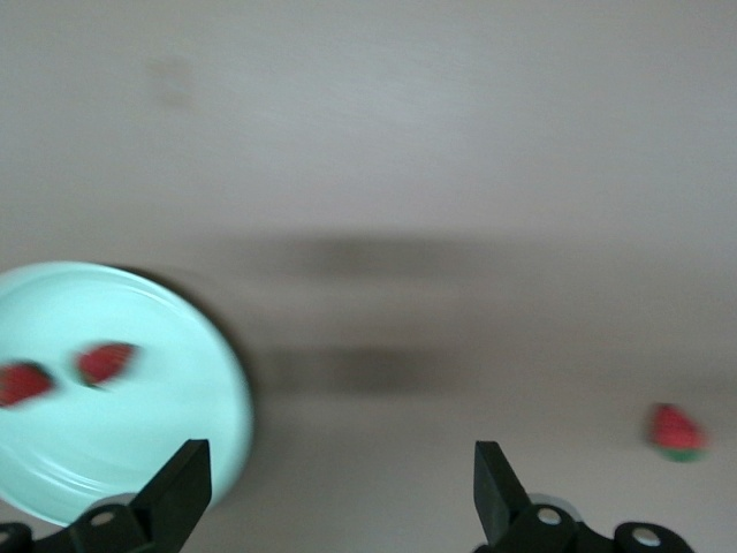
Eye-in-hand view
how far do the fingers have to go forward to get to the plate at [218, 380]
5.6 inches.
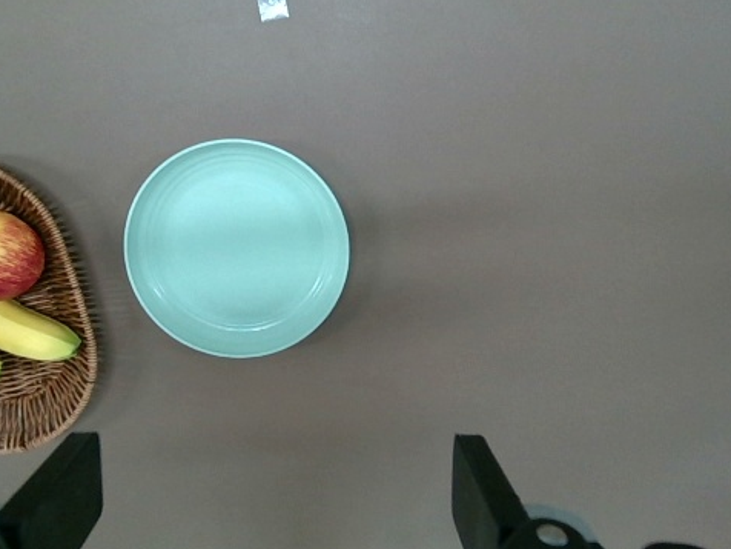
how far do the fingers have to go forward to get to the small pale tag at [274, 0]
14.1 inches.
